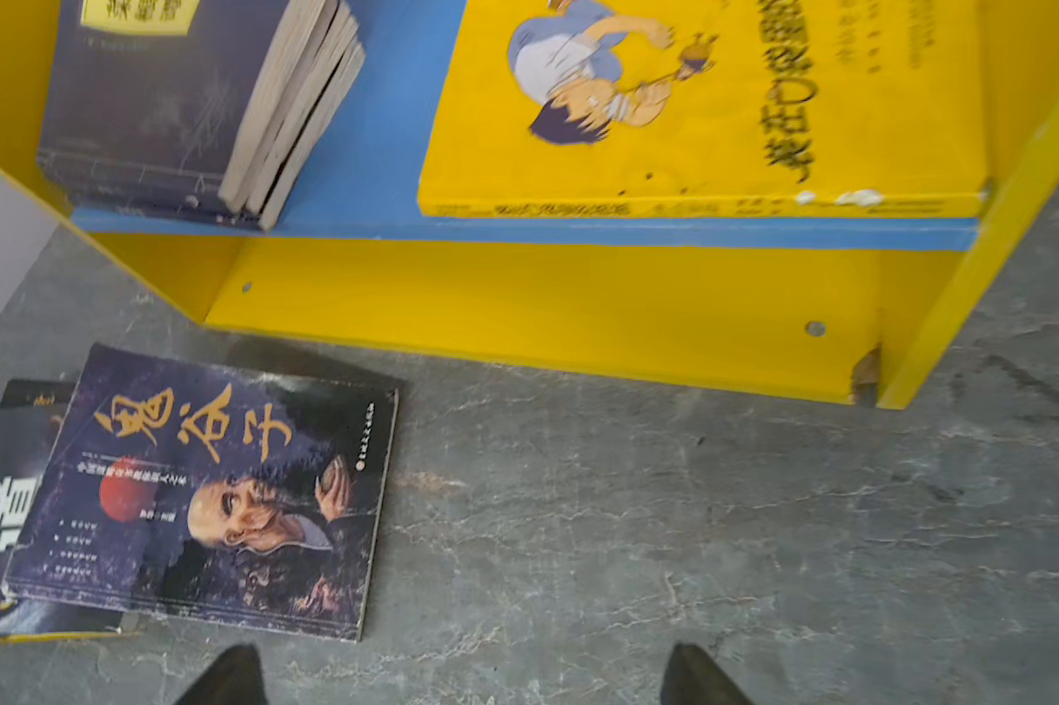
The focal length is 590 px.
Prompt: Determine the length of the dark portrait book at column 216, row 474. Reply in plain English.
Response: That's around 8.4 in.

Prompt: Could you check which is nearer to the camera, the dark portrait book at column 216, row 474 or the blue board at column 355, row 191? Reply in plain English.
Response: The blue board is in front.

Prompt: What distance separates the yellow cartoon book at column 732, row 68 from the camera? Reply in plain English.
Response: About 9.5 in from the camera.

